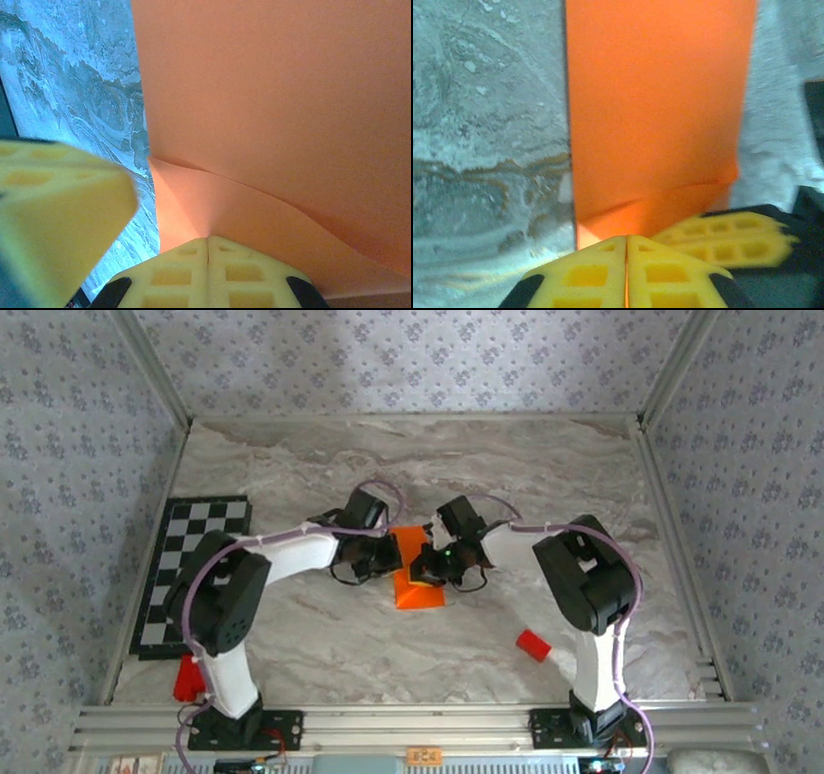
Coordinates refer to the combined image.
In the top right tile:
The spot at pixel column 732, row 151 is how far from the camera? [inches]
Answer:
5.6 inches
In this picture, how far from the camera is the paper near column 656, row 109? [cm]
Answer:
10.8 centimetres
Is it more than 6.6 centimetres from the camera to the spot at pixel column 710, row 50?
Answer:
yes
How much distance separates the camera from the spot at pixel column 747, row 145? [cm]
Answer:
14.9 centimetres
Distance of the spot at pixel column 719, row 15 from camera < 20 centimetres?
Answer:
yes
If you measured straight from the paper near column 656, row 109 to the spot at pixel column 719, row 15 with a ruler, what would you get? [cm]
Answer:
5.2 centimetres
